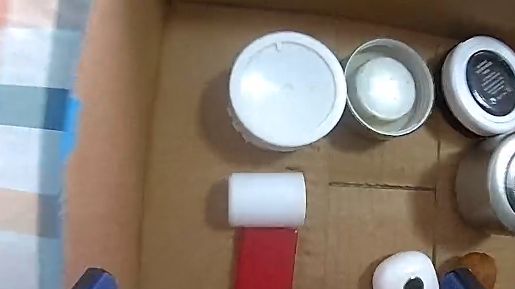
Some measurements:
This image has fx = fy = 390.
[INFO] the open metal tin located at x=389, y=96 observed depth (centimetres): 24
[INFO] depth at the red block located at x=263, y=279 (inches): 9
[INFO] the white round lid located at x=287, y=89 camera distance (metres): 0.22
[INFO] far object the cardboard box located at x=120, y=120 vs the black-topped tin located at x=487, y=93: black-topped tin
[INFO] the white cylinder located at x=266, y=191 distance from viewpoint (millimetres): 221
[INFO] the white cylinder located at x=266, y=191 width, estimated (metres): 0.04
